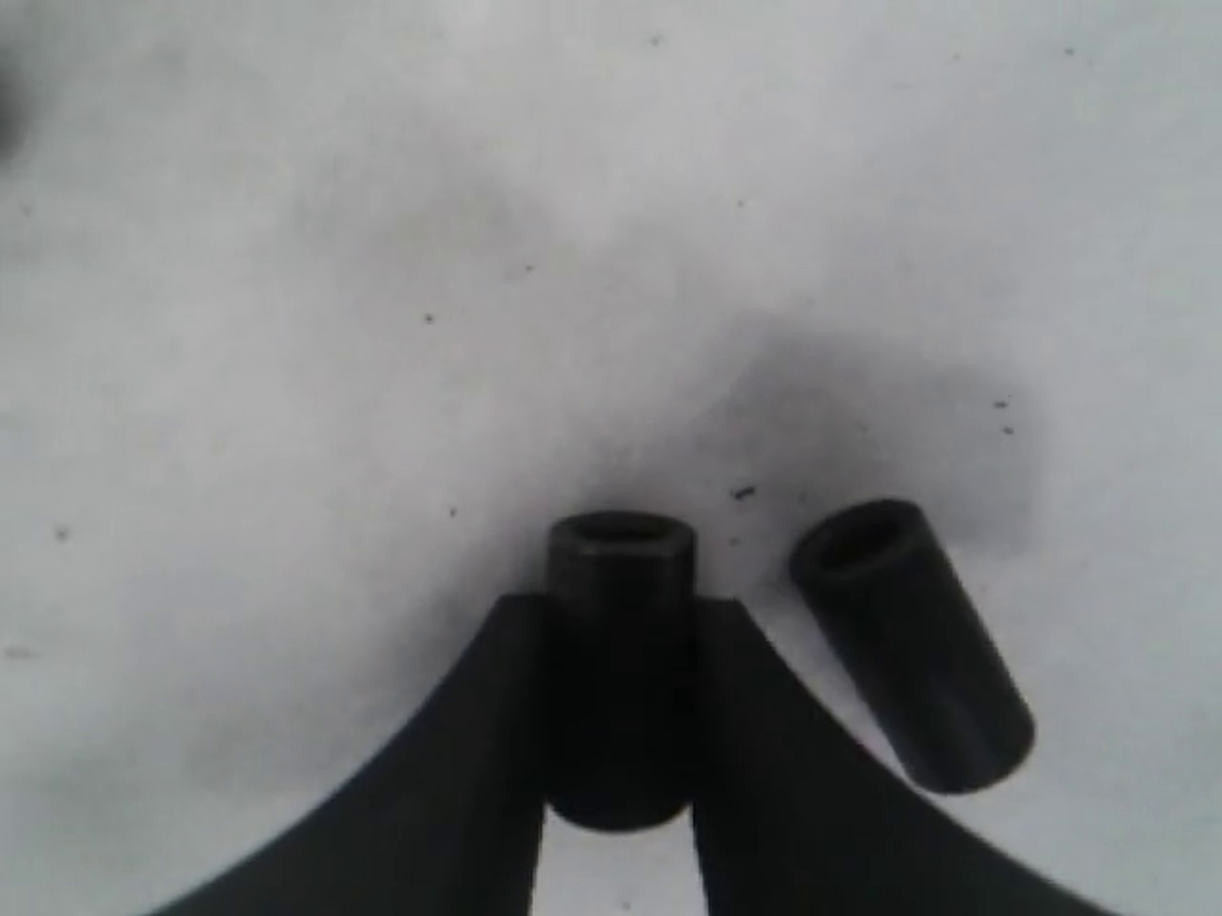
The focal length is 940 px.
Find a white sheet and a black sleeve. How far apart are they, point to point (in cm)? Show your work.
White sheet: pixel (289, 287), depth ≈ 10.4 cm
Black sleeve: pixel (621, 569), depth ≈ 10.0 cm
Gap across the image ≈ 4.7 cm
Depth gap = 10.4 − 10.0 = 0.4 cm
Distance = √(gap across the image² + depth gap²) = √(4.7² + 0.4²) = 4.7 cm
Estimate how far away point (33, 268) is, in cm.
9.9
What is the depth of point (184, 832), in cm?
11.4
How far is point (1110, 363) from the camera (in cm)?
12.3
